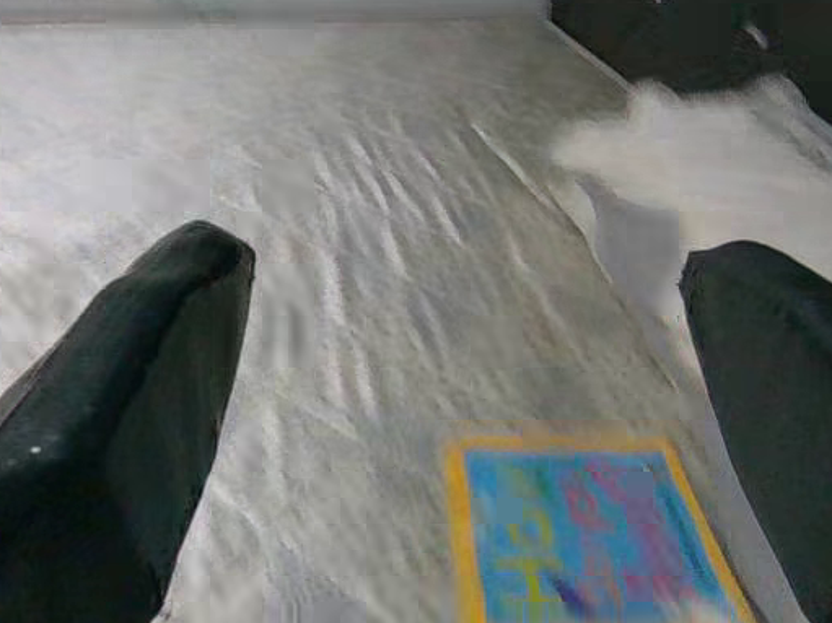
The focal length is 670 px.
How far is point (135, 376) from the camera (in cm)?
6.5
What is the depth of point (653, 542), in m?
0.46
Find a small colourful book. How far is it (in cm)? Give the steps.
Pixel: (590, 532)
Edge pixels: (451, 531), (712, 531)
Apparent span = 712 - 451 = 261 px
Actual span: about 18.5 cm
Depth = focal length * actual span / apparent span = 670 * 18.5 / 261 = 47.5 cm
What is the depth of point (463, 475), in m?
0.49
